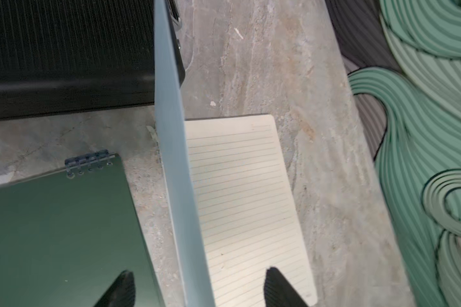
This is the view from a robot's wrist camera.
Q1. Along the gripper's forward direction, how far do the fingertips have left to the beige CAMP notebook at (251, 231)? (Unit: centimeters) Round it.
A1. Looks like 15 centimeters.

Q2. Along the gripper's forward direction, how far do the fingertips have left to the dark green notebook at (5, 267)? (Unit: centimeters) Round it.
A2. Looks like 7 centimeters.

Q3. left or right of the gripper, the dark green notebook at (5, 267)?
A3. The dark green notebook at (5, 267)? left.

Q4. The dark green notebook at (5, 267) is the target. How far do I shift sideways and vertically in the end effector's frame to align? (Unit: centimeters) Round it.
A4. Aligning the claw with the dark green notebook at (5, 267) in gripper coordinates takes 17 centimeters to the left and 8 centimeters down.

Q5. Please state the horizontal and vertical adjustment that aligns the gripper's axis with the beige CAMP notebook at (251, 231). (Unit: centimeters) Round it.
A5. The sideways and vertical offset from the gripper's axis to the beige CAMP notebook at (251, 231) is 7 centimeters to the right and 13 centimeters down.

